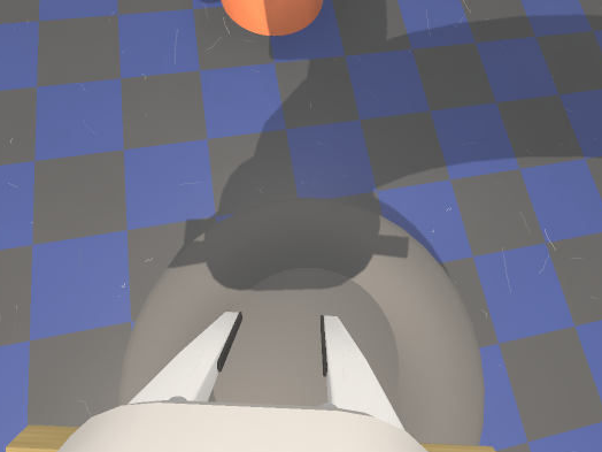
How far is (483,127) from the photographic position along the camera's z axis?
17.2cm

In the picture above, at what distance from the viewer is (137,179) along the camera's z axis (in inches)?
6.14

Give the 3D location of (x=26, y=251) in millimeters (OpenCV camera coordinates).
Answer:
(-155, 14, 148)

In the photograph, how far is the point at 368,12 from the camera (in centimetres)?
18.1

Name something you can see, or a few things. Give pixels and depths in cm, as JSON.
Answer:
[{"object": "plate", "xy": [287, 299], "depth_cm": 14.6}]

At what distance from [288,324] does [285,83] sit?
156 mm

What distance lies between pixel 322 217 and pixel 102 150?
0.144m

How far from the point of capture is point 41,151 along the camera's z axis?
15.6 cm

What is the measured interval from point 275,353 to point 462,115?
0.199 meters

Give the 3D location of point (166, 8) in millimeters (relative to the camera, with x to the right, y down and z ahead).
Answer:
(-97, -157, 174)

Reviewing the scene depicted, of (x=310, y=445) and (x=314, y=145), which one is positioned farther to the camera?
(x=314, y=145)

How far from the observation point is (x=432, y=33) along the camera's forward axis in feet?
0.593

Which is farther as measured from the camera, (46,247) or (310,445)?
(46,247)

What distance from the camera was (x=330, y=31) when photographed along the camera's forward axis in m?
0.177

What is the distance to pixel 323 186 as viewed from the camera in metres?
0.160

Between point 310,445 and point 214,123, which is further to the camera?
point 214,123

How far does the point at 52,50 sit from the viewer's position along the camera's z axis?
6.51 inches

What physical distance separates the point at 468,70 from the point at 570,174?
10.2cm
